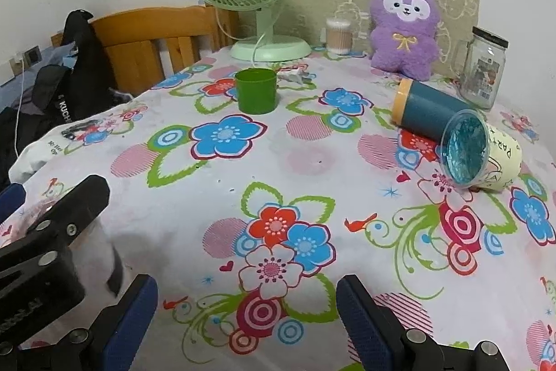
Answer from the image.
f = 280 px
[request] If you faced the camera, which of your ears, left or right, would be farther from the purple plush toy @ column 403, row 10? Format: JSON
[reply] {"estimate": "right"}
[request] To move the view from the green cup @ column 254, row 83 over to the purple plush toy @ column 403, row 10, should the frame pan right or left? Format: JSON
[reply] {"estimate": "right"}
